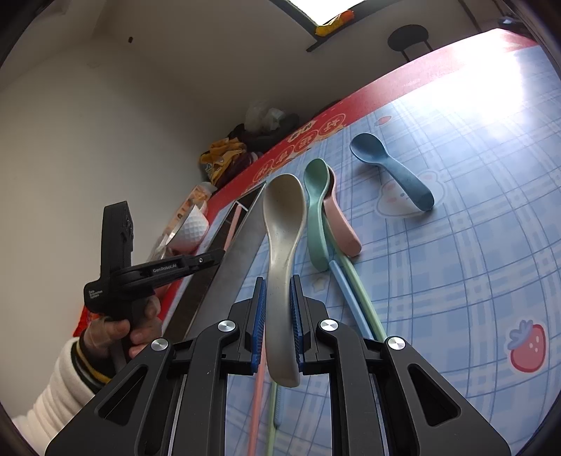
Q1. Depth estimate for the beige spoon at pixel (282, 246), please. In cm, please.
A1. Roughly 13.6 cm

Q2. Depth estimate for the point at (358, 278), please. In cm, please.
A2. Roughly 14.4 cm

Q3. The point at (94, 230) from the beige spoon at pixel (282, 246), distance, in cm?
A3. Roughly 91.0 cm

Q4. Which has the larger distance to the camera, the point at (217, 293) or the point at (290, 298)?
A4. The point at (217, 293)

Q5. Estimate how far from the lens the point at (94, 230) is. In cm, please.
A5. Roughly 65.4 cm

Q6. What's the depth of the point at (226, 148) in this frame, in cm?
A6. Roughly 105.6 cm

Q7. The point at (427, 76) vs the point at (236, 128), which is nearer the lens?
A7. The point at (427, 76)

